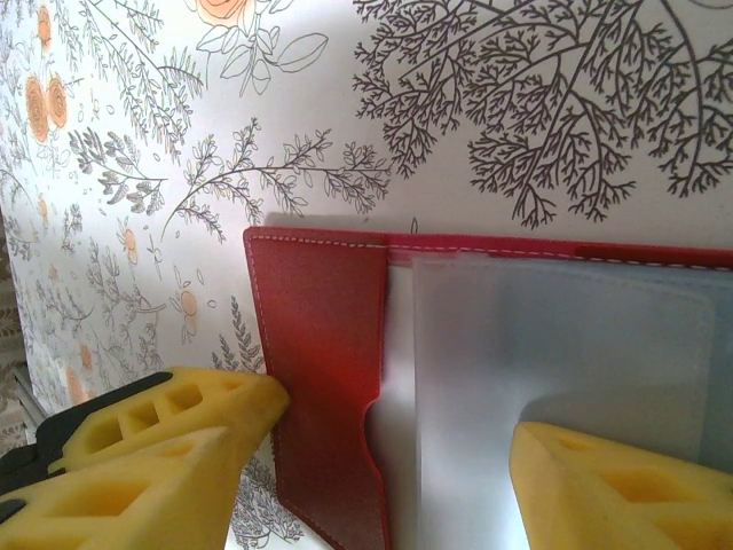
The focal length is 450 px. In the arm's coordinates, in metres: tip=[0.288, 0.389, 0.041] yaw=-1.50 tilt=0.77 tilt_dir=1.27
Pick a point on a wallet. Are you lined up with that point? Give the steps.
Wallet: pixel (410, 346)
Spot straight below the gripper: (439, 404)
Gap right in the image ≈ -0.008 m
Gap up in the image ≈ 0.013 m
Image right, in the arm's axes = (cos(yaw), sin(yaw)) = (cos(-1.50), sin(-1.50)) = (0.071, -0.997)
Image up, in the arm's axes = (-sin(yaw), cos(yaw)) = (0.997, 0.071)
Move = gap right × image right + gap up × image up = -0.008 × (0.071, -0.997) + 0.013 × (0.997, 0.071) = (0.012, 0.009) m
New position = tip + move = (0.288, 0.389) + (0.012, 0.009) = (0.300, 0.398) m
Distance to move = √(0.012² + 0.009²) = 0.015 m
Lined up (within 0.02 m)? 0.015 < 0.02, so yes
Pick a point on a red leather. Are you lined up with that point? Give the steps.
Red leather: pixel (318, 281)
Spot straight below the gripper: (439, 404)
Gap right in the image ≈ -0.039 m
Gap up in the image ≈ 0.027 m
Image right, in the arm's axes = (cos(yaw), sin(yaw)) = (cos(-1.50), sin(-1.50)) = (0.071, -0.997)
Image up, in the arm's axes = (-sin(yaw), cos(yaw)) = (0.997, 0.071)
Move = gap right × image right + gap up × image up = -0.039 × (0.071, -0.997) + 0.027 × (0.997, 0.071) = (0.024, 0.041) m
New position = tip + move = (0.288, 0.389) + (0.024, 0.041) = (0.312, 0.430) m
Distance to move = √(0.024² + 0.041²) = 0.048 m
Lined up (within 0.02 m)? 0.048 ≥ 0.02, so no
